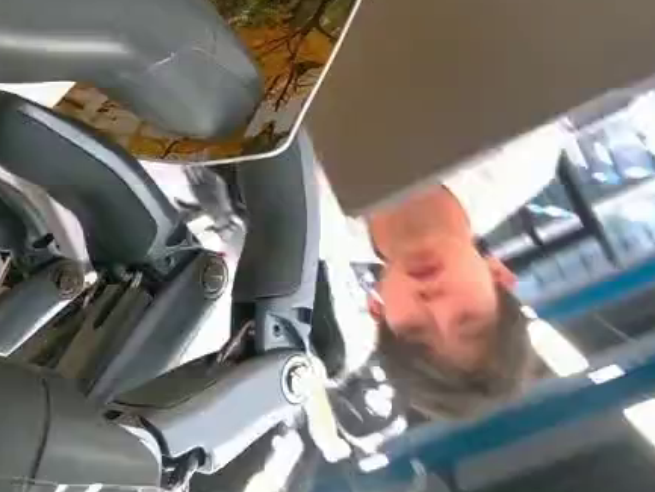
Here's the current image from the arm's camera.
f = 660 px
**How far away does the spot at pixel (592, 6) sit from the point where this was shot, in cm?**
The spot at pixel (592, 6) sits about 29.9 centimeters away.

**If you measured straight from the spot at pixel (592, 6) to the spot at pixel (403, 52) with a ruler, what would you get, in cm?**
It comes to 8.3 centimeters.

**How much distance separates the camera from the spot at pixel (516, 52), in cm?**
30.2 centimeters from the camera.

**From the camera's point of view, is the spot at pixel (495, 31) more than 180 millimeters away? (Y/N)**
Y

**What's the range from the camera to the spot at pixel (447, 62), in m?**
It's roughly 0.307 meters from the lens.

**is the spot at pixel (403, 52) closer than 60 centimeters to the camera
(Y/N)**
Y

